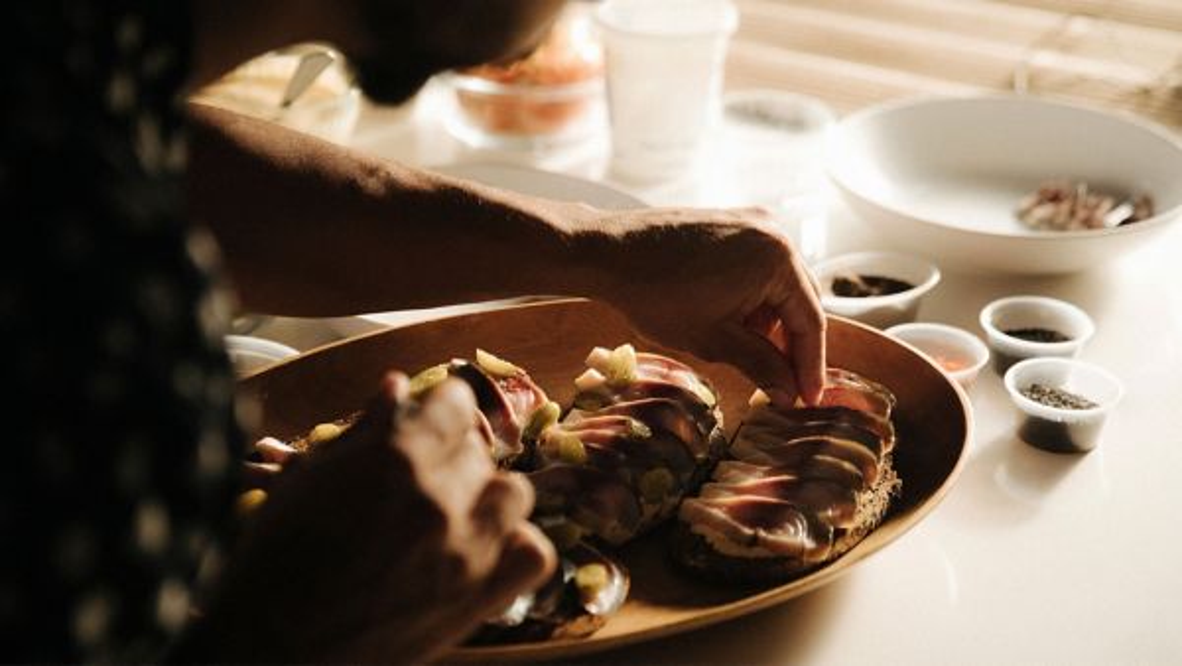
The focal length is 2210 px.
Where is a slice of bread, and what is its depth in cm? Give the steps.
Pixel: (794, 487)
Opposite edges: (692, 572), (893, 404)
Size in pixels = sqrt((893 - 692)**2 + (572 - 404)**2) = 262 px
True size ~ 14.3 cm
Distance = focal length * true size / size in pixels = 2210 * 14.3 / 262 = 120.6 cm
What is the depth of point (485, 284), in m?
1.28
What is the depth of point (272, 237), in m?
1.26
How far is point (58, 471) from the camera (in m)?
0.92
